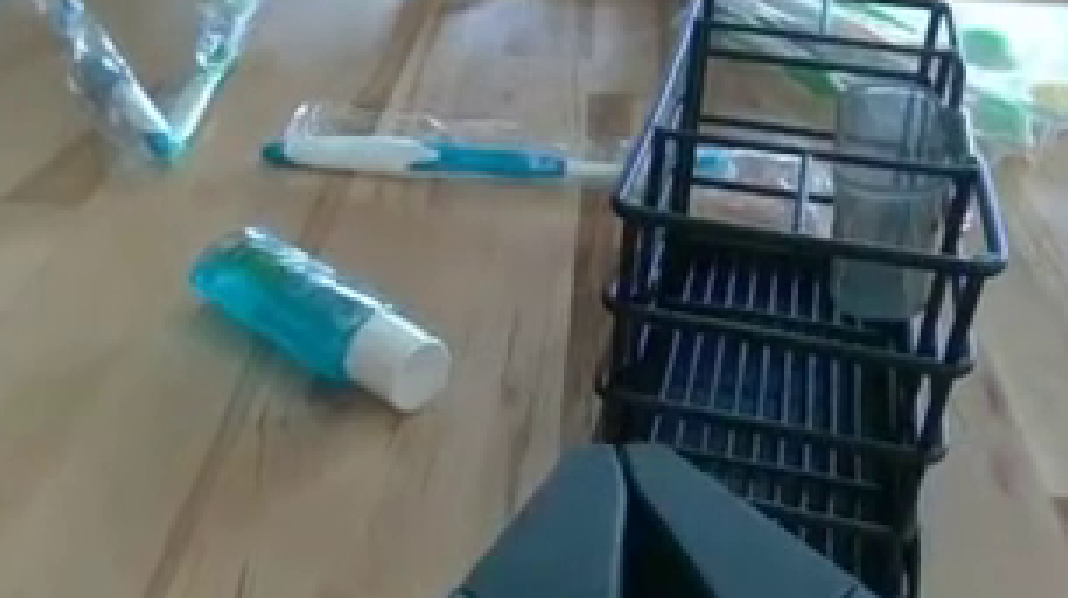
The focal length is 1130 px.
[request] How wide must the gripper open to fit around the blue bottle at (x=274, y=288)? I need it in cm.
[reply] Approximately 2.6 cm.
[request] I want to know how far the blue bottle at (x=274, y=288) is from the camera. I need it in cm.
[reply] Approximately 32.9 cm.
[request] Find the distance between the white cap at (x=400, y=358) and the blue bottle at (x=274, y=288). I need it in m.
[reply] Approximately 0.049 m.
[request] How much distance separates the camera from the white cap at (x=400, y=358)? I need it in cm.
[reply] Approximately 30.6 cm.
